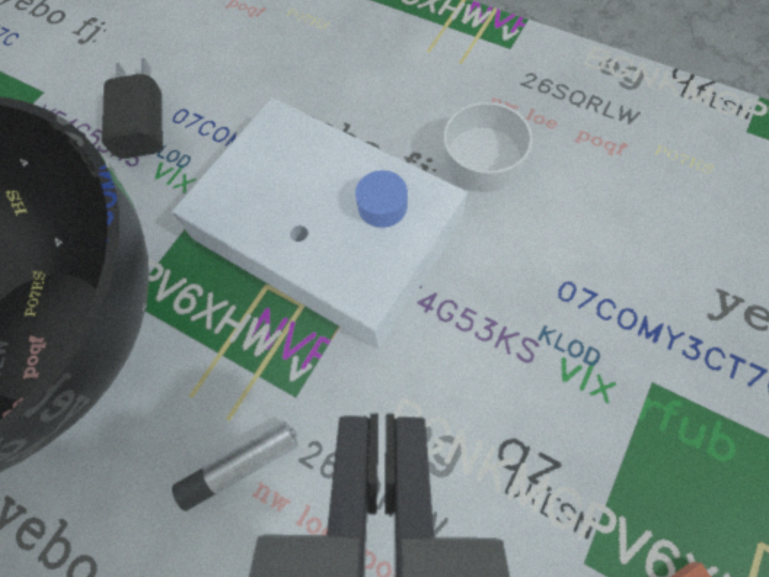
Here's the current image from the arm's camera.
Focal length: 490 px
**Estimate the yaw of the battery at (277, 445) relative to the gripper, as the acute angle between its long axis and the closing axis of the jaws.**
about 30 degrees

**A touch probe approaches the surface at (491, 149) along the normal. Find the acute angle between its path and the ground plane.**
about 90 degrees

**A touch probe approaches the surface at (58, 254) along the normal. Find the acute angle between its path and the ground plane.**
about 52 degrees

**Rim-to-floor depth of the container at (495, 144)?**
about 1.3 cm

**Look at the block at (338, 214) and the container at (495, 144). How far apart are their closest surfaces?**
about 1.3 cm

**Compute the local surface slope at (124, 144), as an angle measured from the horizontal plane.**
about 90 degrees

